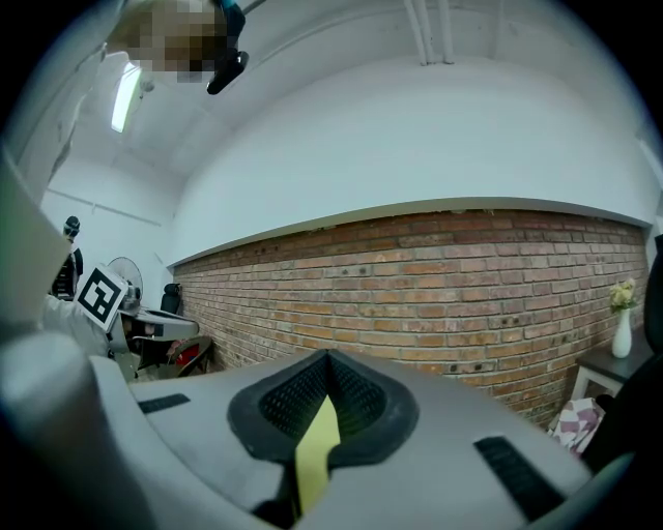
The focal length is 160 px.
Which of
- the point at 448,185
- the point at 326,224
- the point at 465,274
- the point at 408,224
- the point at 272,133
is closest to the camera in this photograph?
the point at 448,185

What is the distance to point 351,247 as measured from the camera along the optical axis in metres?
0.718

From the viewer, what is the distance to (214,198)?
1122 mm

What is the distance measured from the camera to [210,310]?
3.860 ft

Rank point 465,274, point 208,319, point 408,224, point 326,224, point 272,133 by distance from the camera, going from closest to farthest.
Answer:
point 465,274 < point 408,224 < point 326,224 < point 272,133 < point 208,319

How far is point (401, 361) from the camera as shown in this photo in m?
0.552

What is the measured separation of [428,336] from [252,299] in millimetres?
991

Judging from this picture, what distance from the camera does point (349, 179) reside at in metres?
0.616

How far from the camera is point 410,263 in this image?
1.972ft

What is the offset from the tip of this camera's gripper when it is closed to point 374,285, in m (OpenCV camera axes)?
(0.189, 0.013, 0.545)

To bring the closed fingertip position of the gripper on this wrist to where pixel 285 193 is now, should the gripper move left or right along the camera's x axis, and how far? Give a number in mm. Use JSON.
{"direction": "left", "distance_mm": 238}

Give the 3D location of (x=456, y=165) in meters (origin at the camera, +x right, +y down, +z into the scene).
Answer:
(0.480, -0.405, 0.440)

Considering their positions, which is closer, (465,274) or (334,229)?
(465,274)

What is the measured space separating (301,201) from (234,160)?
104.4 centimetres

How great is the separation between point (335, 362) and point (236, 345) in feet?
3.984

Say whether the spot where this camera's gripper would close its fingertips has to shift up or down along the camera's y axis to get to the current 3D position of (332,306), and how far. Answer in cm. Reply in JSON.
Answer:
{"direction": "down", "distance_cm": 12.0}

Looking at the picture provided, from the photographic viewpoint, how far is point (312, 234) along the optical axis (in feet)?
2.689

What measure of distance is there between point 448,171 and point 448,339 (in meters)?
0.643

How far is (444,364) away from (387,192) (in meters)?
0.713

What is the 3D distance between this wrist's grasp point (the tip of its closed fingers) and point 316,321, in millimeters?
663

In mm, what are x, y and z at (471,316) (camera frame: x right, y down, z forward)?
(539, 178, 469)

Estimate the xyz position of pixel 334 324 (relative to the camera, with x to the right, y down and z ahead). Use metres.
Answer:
(0.011, 0.252, 0.698)

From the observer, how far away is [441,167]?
0.464 m

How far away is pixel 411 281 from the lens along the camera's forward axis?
0.590 m

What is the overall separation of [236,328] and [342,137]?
137.3 cm

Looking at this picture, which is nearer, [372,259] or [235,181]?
[372,259]

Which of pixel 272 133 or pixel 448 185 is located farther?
pixel 272 133
